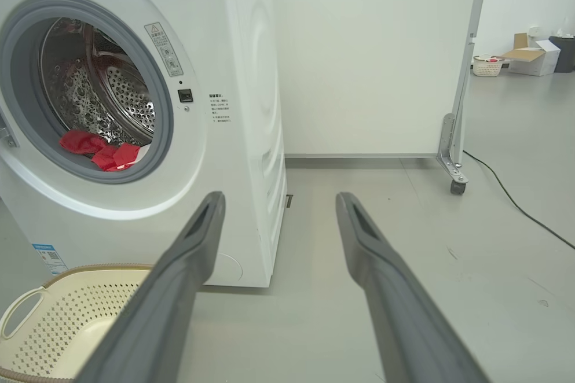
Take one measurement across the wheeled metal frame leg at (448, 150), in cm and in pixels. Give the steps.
Actual span ≈ 28.3 cm
Edge pixels: (443, 121), (456, 194)
Span in pixels = sqrt((456 - 443)^2 + (194 - 121)^2) = 74 px
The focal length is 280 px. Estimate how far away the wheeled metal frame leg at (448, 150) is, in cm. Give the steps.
Depth = focal length * actual span / span in pixels = 280 * 28.3 / 74 = 107.1 cm
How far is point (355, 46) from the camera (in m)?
0.974
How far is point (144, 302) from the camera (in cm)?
6.9
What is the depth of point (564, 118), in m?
1.523
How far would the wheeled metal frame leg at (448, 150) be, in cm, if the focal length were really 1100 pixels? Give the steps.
Depth = focal length * actual span / span in pixels = 1100 * 28.3 / 74 = 420.7 cm
